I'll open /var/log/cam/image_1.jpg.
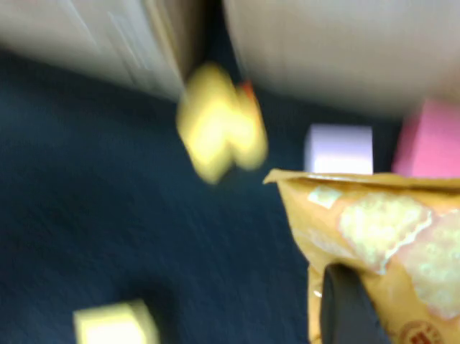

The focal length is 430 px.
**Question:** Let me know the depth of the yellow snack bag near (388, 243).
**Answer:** 9.8 cm

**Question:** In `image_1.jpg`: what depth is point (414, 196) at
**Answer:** 9.9 cm

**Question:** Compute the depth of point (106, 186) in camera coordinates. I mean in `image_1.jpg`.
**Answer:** 34.2 cm

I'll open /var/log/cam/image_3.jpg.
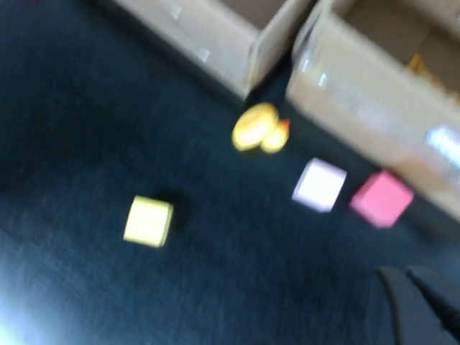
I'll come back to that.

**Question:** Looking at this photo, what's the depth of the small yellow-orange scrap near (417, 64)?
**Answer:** 47.2 cm

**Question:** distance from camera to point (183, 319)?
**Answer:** 43.8 cm

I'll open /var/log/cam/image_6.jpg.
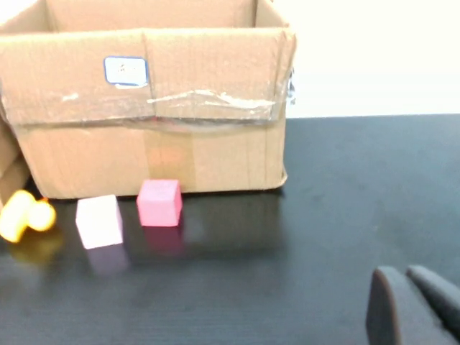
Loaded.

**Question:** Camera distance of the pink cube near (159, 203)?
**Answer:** 44.2 cm

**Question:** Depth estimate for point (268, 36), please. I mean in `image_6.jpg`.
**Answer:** 37.6 cm

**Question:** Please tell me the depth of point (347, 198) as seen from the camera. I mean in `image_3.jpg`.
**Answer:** 45.7 cm

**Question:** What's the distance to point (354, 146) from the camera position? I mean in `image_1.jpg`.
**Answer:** 34.0 cm

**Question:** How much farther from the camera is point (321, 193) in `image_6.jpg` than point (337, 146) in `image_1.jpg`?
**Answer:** 15.5 cm

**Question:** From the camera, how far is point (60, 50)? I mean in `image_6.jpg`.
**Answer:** 38.9 cm

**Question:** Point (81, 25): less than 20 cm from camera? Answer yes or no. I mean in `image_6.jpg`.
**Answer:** no

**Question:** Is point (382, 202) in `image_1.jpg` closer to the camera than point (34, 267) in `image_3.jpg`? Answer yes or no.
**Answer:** yes

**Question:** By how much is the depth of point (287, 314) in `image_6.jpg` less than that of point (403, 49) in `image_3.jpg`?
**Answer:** 11.3 cm

